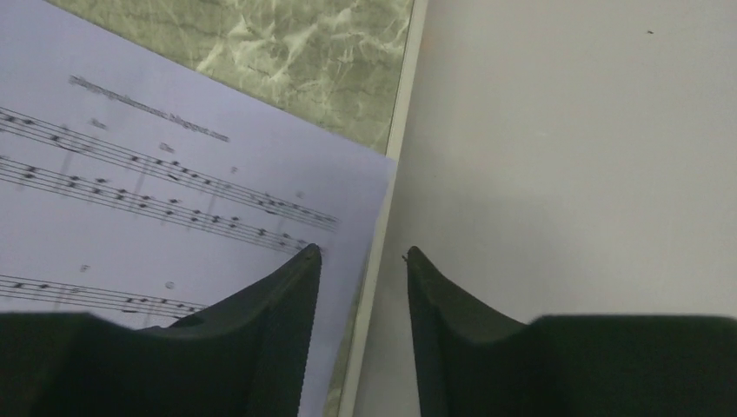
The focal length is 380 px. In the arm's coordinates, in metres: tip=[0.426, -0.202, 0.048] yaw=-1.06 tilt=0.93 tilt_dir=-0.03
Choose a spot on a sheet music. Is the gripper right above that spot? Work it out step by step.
Sheet music: pixel (172, 186)
Spot straight below the gripper: (311, 235)
Offset right in the image ≈ -0.061 m
Offset up in the image ≈ 0.026 m
Image right, in the arm's axes = (cos(yaw), sin(yaw)) = (cos(-1.06), sin(-1.06)) = (0.489, -0.872)
Image up, in the arm's axes = (-sin(yaw), cos(yaw)) = (0.872, 0.489)
Move = offset right · image right + offset up · image up = -0.061 · (0.489, -0.872) + 0.026 · (0.872, 0.489) = (-0.007, 0.066) m
Target = tip + move = (0.426, -0.202) + (-0.007, 0.066) = (0.419, -0.136) m
Length of the move = √((-0.007)² + 0.066²) = 0.066 m
Lined up (within 0.02 m)? 0.066 ≥ 0.02, so no
